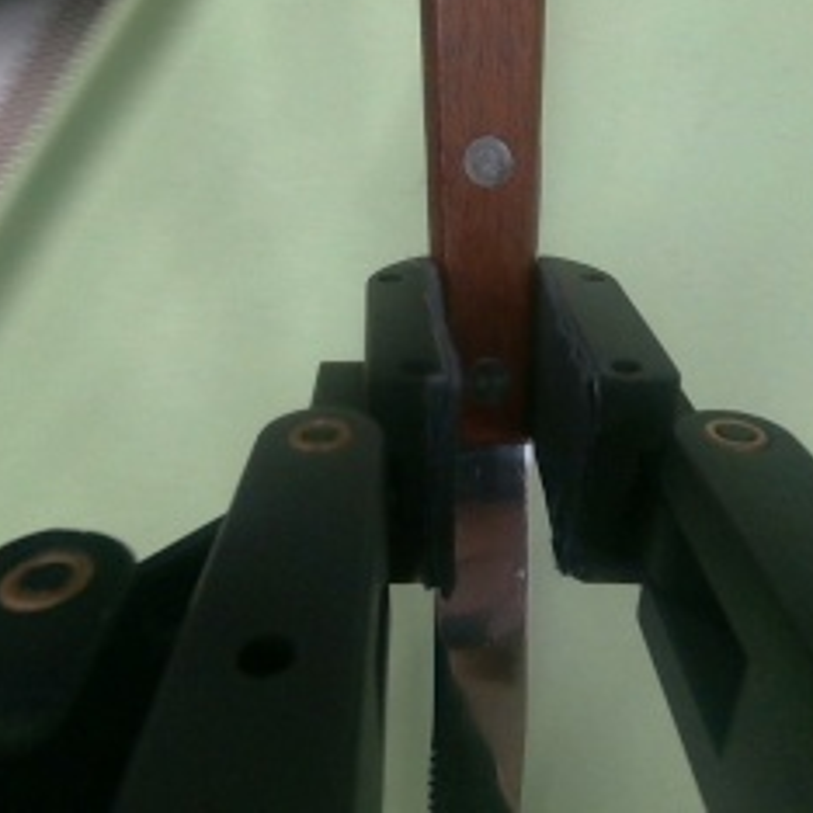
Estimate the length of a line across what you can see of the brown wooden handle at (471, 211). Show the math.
Real size: about 1.3 cm
Edge pixels: (432, 211), (536, 211)
Size in pixels = 536 - 432 = 104 px
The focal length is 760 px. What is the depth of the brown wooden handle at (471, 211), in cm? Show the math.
Distance = focal length * real size / size in pixels = 760 * 1.3 / 104 = 9.5 cm
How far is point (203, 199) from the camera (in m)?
0.143
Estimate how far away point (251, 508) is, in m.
0.069
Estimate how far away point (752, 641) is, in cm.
6.2
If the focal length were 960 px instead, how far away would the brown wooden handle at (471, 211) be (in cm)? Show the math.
Distance = focal length * real size / size in pixels = 960 * 1.3 / 104 = 12.0 cm
